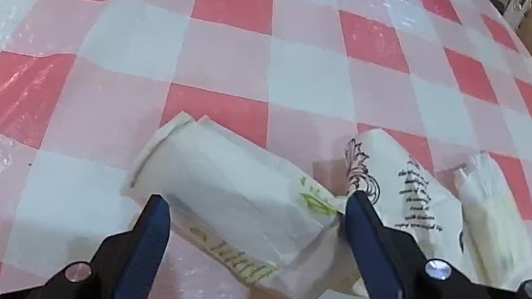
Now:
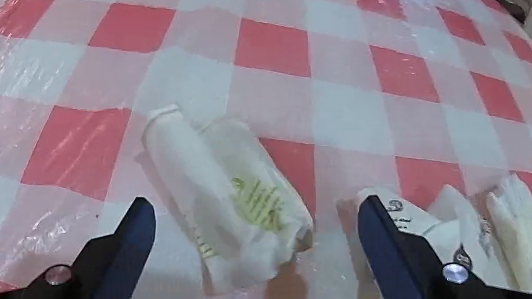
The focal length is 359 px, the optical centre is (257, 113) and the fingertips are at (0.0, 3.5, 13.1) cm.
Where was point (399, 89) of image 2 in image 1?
[366, 55]
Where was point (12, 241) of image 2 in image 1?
out of view
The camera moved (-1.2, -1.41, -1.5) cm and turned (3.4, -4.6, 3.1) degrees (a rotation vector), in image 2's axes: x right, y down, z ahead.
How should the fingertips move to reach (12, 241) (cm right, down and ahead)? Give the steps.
Match in image 1: out of view, so can't triangulate
Depth by eye ≈ 14.3 cm
Right of the camera ≈ -12.5 cm
Down from the camera ≈ 6.6 cm
From the fingertips = (right, down, depth) − fingertips = (-12.5, 6.6, 14.3) − (0.0, 3.5, 13.1) = (-12.5, 3.1, 1.2) cm
Between the fingers? no
